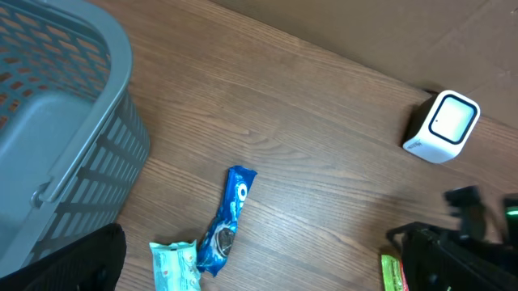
Q: Would you need to add to the teal packet seen at (176,273)'s x-coordinate to reach the centre's x?
A. yes B. no
A: A.
Q: If the left side of the image is trimmed away right up to the gripper, is the teal packet seen at (176,273) removed?
A. no B. yes
A: B.
